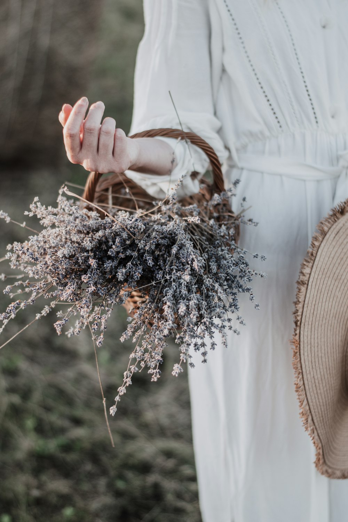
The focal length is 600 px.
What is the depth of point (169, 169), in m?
0.964
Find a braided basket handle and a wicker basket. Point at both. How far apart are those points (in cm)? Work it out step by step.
Braided basket handle: at (168, 134), depth ≈ 95.4 cm
Wicker basket: at (144, 200), depth ≈ 106.8 cm
Offset across the image ≈ 10.3 cm
Depth offset = 106.8 − 95.4 = 11.4 cm
Distance = √(offset across the image² + depth offset²) = √(10.3² + 11.4²) = 15.4 cm
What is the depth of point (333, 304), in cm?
91.9
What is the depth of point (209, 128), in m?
1.011
